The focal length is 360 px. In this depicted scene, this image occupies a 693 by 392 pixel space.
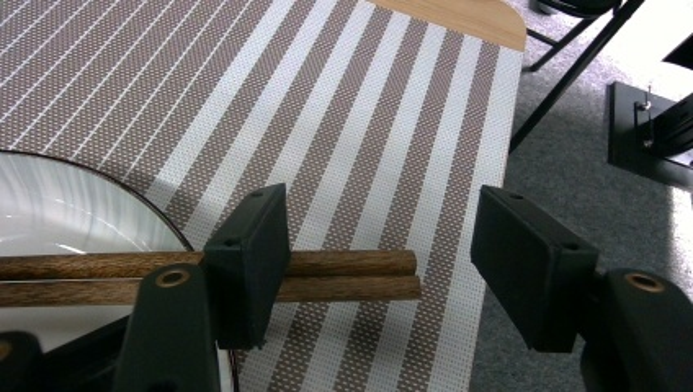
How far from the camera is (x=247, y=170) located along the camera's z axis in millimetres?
160

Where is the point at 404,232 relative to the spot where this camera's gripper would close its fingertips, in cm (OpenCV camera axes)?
(1.7, 0.8, 4.5)

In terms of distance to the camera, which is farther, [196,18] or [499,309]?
[499,309]

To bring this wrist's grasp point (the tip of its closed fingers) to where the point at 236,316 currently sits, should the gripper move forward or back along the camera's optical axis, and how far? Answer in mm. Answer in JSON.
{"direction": "back", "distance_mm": 39}

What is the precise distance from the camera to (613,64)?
3.834 ft

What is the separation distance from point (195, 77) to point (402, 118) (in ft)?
0.351

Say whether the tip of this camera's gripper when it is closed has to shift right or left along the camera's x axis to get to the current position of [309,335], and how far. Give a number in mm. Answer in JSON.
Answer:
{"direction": "left", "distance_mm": 22}

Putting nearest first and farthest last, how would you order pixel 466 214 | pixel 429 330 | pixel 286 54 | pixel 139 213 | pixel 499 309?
pixel 139 213 → pixel 429 330 → pixel 466 214 → pixel 286 54 → pixel 499 309

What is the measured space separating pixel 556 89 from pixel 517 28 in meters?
0.600

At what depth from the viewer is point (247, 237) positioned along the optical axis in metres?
0.073

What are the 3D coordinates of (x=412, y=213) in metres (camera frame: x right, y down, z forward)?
(0.031, 0.007, 0.161)

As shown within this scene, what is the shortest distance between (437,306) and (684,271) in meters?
1.108

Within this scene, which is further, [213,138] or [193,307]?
[213,138]

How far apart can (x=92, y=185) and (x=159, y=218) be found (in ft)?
0.095

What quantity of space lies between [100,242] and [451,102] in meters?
0.173

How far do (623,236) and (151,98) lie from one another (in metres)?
1.104

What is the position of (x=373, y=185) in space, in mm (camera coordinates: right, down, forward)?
(13, -5, 165)

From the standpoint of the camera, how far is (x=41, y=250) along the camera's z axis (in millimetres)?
128

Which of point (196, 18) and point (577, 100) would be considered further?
point (577, 100)

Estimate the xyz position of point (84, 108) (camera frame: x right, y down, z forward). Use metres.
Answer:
(-0.121, -0.041, 0.164)

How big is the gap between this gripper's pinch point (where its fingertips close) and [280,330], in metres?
0.059

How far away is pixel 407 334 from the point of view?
0.140 meters

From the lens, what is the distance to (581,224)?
904 mm

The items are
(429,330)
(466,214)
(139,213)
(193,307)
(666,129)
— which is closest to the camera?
(193,307)

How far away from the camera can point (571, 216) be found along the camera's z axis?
0.911m

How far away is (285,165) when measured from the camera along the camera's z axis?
6.44 inches

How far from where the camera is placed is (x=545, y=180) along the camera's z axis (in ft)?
3.102
